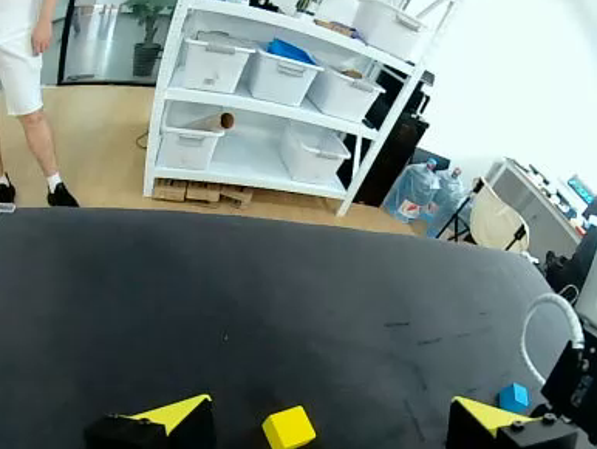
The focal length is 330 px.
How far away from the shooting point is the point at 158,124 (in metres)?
1.34

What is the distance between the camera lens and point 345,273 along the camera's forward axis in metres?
0.43

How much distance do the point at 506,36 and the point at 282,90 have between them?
2166mm

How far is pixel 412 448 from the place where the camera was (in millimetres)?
256

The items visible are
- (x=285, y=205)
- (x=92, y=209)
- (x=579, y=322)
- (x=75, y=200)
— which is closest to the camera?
(x=579, y=322)

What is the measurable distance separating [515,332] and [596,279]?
0.34 m

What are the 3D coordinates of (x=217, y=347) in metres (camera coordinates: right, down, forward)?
(-0.079, 0.113, 0.286)

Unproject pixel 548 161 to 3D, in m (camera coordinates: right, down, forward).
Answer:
(2.714, -0.843, 2.809)

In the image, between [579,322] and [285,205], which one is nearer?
[579,322]

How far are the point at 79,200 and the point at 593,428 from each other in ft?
6.12

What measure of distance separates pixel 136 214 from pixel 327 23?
1.37m

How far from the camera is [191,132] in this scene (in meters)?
1.38

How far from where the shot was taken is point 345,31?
1.33 metres

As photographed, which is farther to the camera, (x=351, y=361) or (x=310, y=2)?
(x=310, y=2)

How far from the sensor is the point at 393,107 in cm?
159.7

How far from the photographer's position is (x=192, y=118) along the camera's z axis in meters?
1.60

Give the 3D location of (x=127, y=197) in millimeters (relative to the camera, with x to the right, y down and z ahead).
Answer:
(-877, -170, 1515)

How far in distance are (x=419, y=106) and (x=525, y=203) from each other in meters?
2.01

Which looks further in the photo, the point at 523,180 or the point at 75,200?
the point at 523,180

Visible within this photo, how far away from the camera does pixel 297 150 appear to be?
173.4cm

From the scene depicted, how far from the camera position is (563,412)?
0.591ft

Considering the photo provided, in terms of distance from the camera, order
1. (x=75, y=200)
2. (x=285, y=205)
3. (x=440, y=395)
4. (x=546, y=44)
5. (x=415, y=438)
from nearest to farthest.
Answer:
1. (x=415, y=438)
2. (x=440, y=395)
3. (x=75, y=200)
4. (x=285, y=205)
5. (x=546, y=44)

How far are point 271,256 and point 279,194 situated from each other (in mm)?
1536
